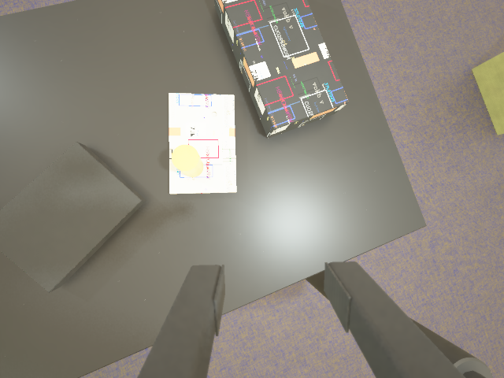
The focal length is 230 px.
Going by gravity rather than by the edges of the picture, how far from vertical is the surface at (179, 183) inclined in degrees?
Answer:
90 degrees
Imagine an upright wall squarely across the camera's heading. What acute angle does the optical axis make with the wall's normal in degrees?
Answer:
82 degrees
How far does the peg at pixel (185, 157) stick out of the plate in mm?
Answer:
64 mm
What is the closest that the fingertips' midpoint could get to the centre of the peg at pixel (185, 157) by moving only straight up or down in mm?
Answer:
109 mm
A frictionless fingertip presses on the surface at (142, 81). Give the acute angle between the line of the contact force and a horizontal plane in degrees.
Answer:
90 degrees
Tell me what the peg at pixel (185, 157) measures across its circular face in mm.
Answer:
31 mm
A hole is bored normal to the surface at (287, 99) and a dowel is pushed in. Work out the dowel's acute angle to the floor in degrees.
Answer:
90 degrees
